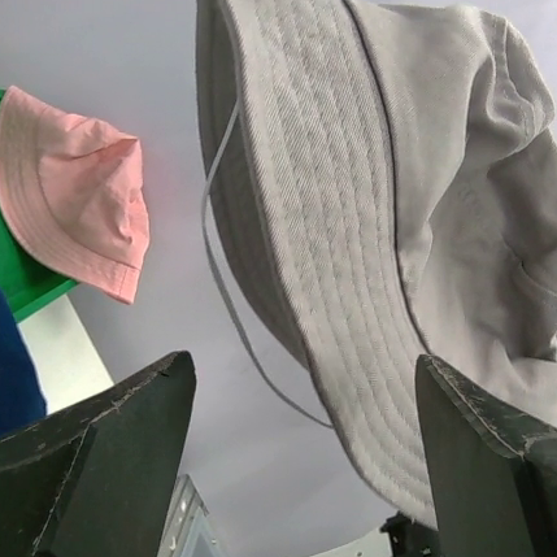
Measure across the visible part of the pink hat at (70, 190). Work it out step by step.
Real size ≈ 19.8 cm
Endpoints: (43, 263), (98, 119)
Size in the image = √((98 - 43)² + (263 - 119)²) = 154 px
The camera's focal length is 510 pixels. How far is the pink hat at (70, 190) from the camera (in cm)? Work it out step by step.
Distance from the camera = focal length · real size / size in the image = 510 · 19.8 / 154 = 65.6 cm
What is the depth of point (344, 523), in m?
0.901
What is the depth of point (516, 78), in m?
0.199
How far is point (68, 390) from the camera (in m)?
0.649
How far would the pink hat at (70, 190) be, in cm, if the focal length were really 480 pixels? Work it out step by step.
Distance from the camera = focal length · real size / size in the image = 480 · 19.8 / 154 = 61.7 cm
